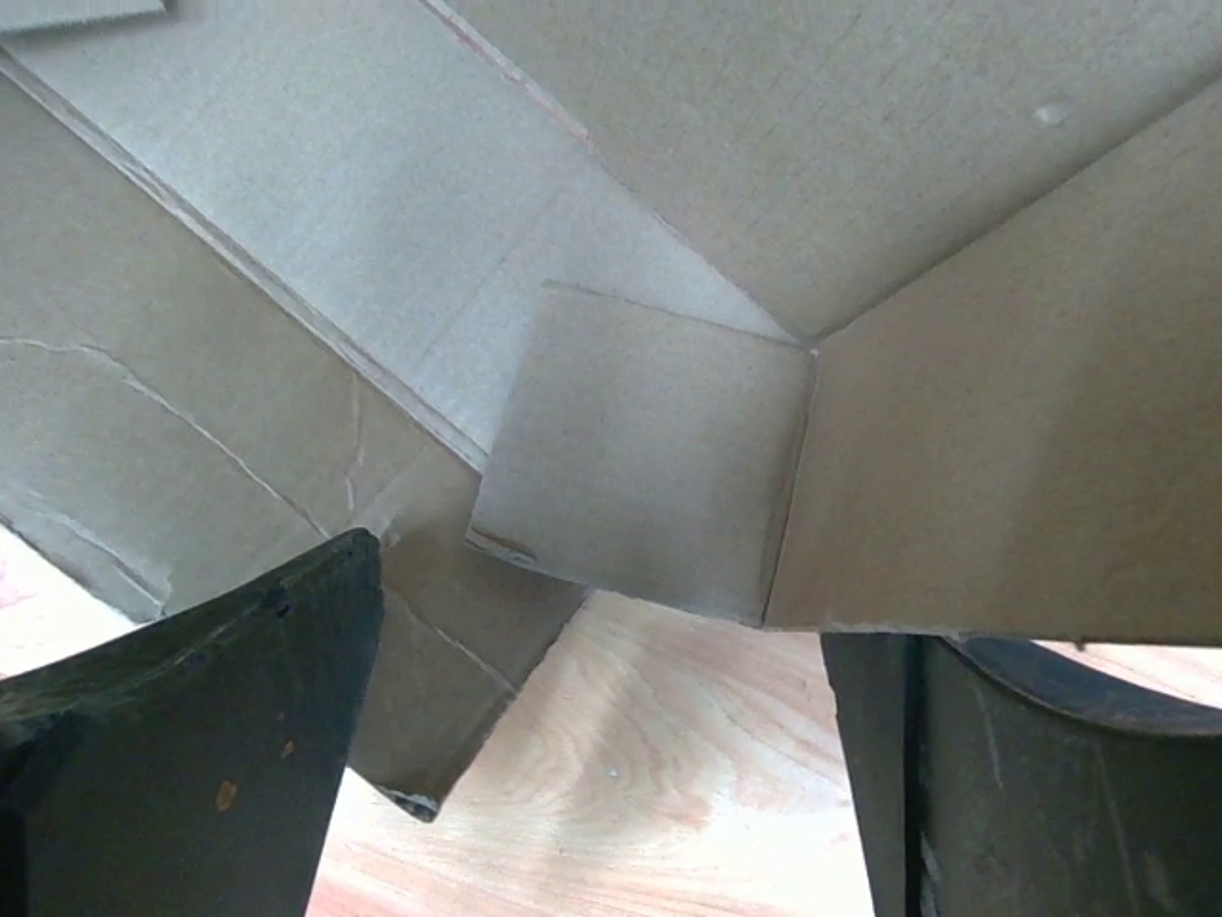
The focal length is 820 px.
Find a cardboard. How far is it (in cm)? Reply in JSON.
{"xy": [73, 362], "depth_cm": 15.9}
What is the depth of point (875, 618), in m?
0.103
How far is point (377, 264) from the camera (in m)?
0.160
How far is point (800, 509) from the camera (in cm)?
14.5
